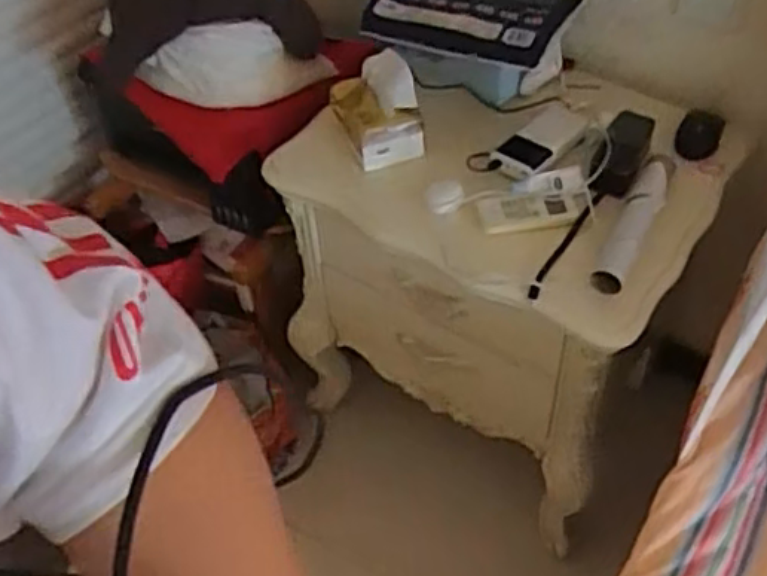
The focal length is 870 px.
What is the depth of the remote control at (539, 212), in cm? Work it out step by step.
Edge pixels: (478, 214), (587, 204)
Real span across the line of sight ≈ 14.3 cm
Span in the image = √((587 - 478)² + (214 - 204)²) = 109 px
Distance = focal length × real span / span in the image = 870 × 14.3 / 109 = 114.1 cm
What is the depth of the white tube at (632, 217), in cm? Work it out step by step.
Edge pixels: (667, 156), (599, 292)
Real span across the line of sight ≈ 19.6 cm
Span in the image = √((667 - 599)² + (292 - 156)²) = 152 px
Distance = focal length × real span / span in the image = 870 × 19.6 / 152 = 112.2 cm
